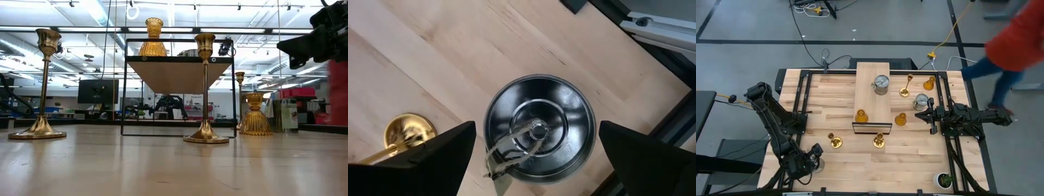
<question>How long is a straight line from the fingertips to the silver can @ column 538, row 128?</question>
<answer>1.2 cm.</answer>
